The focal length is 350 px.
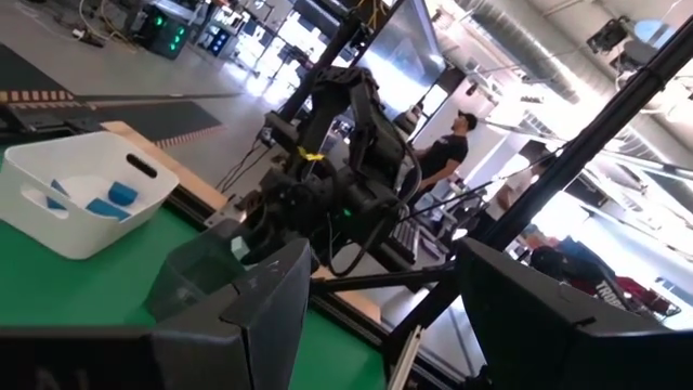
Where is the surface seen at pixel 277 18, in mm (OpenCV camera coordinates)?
(-939, -2351, 4572)

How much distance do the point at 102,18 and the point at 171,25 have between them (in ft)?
2.236

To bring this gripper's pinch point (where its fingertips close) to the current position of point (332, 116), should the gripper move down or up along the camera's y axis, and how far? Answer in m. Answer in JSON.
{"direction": "up", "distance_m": 0.169}

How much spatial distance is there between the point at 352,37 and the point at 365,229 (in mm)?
831

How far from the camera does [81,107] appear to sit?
222.3 cm

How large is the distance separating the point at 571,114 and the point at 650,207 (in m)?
1.493

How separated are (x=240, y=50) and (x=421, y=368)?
492.3cm

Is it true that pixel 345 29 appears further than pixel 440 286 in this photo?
Yes

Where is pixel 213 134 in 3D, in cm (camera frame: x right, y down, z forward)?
(-126.0, -59.0, 325.2)

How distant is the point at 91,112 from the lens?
225.4 centimetres

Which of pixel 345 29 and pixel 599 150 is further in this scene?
pixel 345 29

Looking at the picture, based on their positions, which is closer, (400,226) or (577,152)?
(577,152)

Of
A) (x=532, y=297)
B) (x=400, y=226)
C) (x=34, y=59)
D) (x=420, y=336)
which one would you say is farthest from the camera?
(x=34, y=59)

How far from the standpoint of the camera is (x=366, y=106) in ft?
1.683

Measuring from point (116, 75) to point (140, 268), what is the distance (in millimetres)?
3123

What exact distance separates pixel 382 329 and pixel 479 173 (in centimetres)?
438.3

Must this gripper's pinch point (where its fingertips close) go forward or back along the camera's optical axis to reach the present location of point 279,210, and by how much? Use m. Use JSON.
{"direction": "forward", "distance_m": 0.350}

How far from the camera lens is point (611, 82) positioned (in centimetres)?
354.5

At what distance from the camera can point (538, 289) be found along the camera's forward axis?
70 mm

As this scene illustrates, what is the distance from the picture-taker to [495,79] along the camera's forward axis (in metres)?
4.623

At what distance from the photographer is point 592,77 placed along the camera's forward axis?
11.670ft

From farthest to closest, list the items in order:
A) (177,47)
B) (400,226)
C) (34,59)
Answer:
(177,47) → (34,59) → (400,226)

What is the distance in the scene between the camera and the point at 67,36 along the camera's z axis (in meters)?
2.888

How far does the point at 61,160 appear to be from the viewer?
470mm

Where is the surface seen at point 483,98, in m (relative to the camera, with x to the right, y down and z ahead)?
(1.812, -1.355, 4.723)

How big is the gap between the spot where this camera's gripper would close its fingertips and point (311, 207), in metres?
0.348

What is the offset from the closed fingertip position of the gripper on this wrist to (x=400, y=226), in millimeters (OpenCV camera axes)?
(165, 79, 1104)
